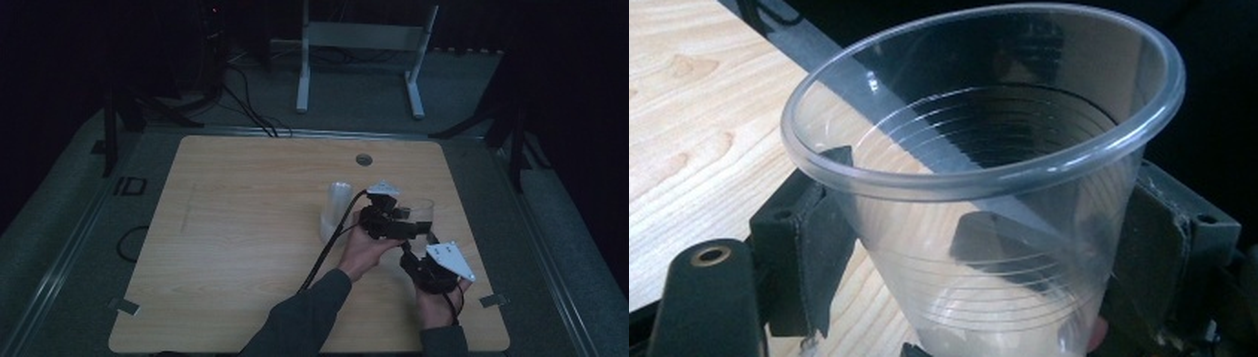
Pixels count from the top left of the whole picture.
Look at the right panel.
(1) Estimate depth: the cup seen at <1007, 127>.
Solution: 130 mm
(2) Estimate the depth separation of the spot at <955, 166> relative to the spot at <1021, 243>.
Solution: 72 mm
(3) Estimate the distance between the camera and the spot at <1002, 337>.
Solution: 86 mm
